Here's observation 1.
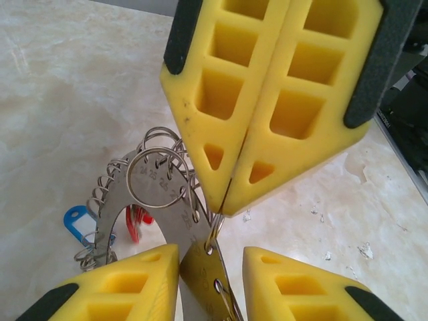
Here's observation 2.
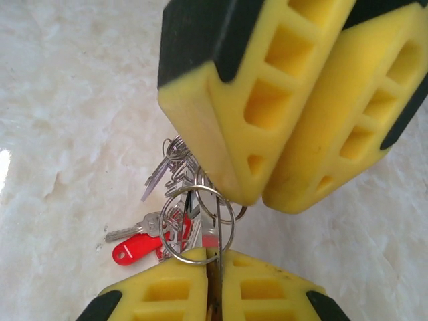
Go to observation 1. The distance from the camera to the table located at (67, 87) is 12.7 inches.
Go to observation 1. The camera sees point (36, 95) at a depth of 11.9 inches.
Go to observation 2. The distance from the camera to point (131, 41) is 12.4 inches.
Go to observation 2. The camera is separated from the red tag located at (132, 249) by 8.1 inches.
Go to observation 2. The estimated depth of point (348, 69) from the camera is 2.7 inches.
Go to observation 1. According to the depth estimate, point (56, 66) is 13.6 inches from the camera.
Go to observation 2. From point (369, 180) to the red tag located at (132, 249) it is 12.8 inches.
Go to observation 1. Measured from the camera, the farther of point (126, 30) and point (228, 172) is point (126, 30).
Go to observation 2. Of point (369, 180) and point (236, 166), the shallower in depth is point (236, 166).
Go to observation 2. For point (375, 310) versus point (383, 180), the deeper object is point (383, 180).
